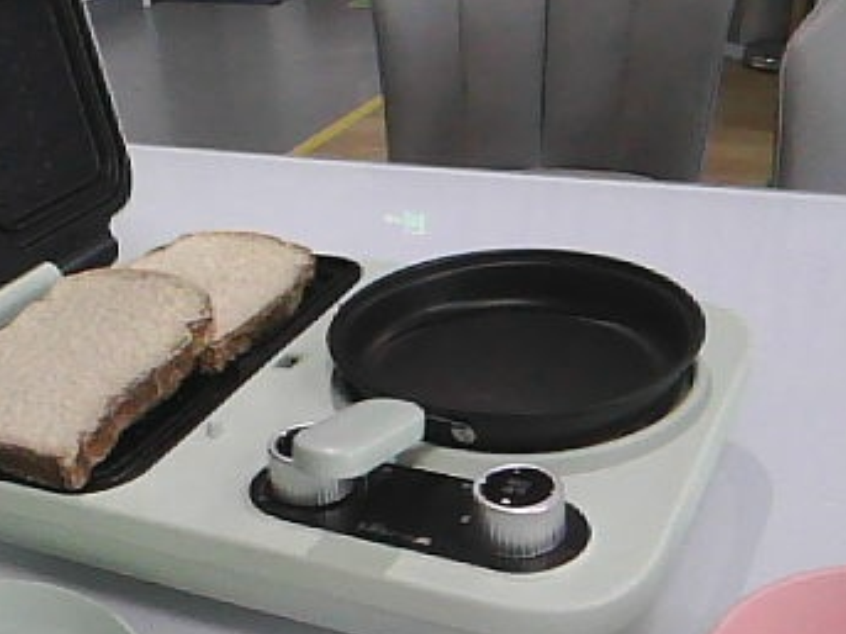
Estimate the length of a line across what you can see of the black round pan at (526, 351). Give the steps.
True size: about 15.6 cm
Edge pixels: (331, 350), (699, 350)
Apparent size = 699 - 331 = 368 px
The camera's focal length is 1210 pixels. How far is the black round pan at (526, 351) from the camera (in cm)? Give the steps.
Depth = focal length * true size / apparent size = 1210 * 15.6 / 368 = 51.3 cm
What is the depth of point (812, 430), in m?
0.584
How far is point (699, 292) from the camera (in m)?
0.722
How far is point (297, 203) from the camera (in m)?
0.915
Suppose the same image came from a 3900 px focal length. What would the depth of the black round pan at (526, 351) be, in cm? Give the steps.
Depth = focal length * true size / apparent size = 3900 * 15.6 / 368 = 165.3 cm
